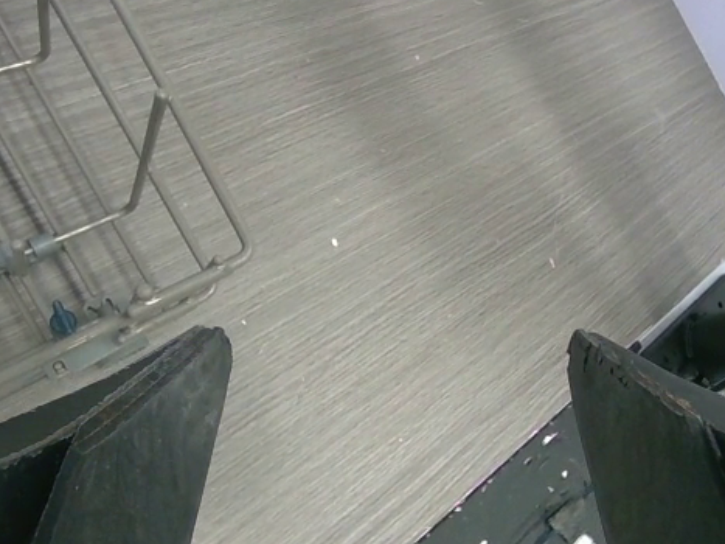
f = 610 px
depth at pixel [182, 230]: 14 inches
depth reading for pixel [25, 134]: 14 inches
pixel [708, 92] z-depth: 25 inches
